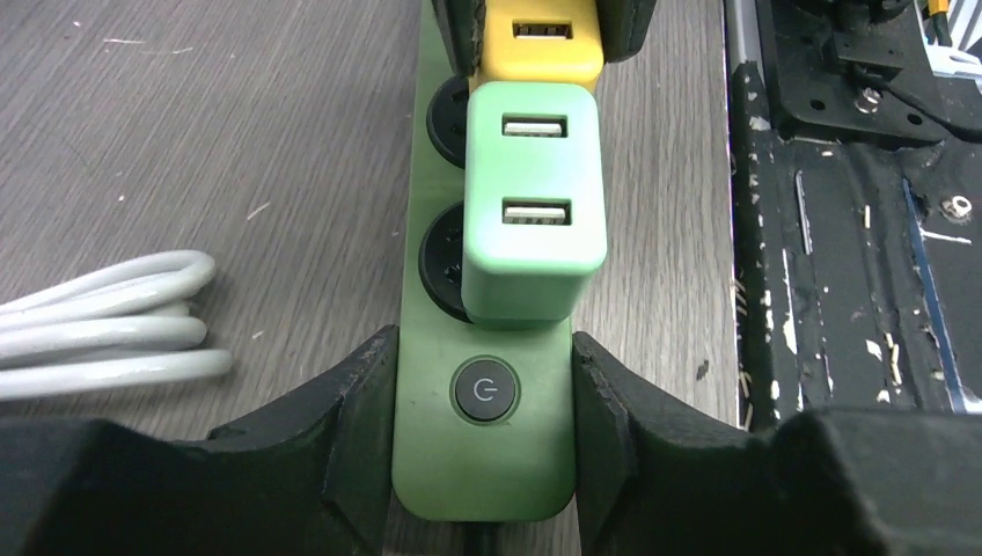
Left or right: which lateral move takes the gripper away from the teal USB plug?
left
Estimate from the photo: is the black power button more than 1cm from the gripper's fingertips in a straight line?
yes
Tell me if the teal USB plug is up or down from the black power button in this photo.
up
